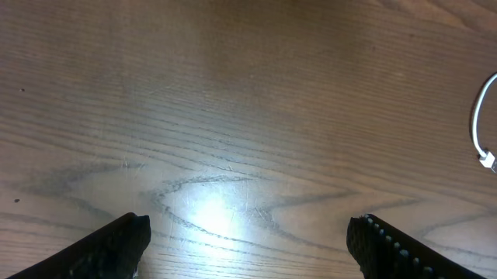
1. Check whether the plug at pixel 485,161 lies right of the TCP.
Yes
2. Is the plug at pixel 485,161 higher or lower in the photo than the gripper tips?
The plug at pixel 485,161 is higher in the photo.
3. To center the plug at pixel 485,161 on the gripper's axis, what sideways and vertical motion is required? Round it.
You'd move 27 cm to the right and 7 cm down.
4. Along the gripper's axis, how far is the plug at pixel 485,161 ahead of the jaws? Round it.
17 cm in the pointing direction.
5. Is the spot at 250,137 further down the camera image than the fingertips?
No.
